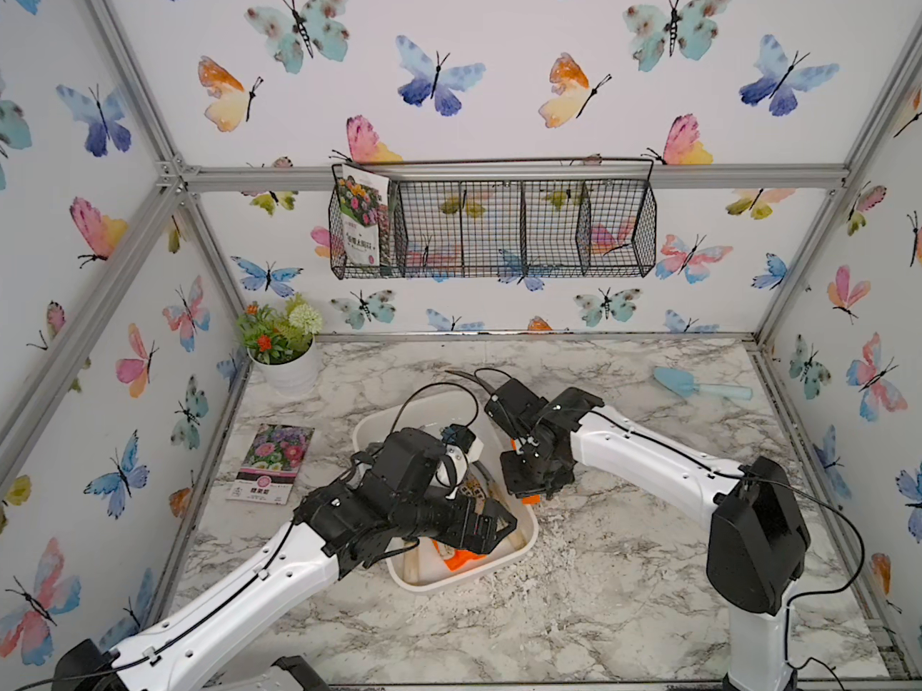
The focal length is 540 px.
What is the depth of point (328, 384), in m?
1.158
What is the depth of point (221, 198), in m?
1.002
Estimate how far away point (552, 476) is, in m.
0.751
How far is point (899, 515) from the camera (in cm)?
85.3
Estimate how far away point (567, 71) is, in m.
0.849
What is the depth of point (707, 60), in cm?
83.7
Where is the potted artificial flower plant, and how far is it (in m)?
(281, 347), 1.022 m
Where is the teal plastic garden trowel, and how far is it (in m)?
(683, 381), 1.152 m
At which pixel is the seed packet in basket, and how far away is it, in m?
(364, 197), 0.887 m
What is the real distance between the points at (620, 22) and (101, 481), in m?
1.030
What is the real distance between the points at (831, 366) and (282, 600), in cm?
105.3
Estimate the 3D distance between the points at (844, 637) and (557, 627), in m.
0.440
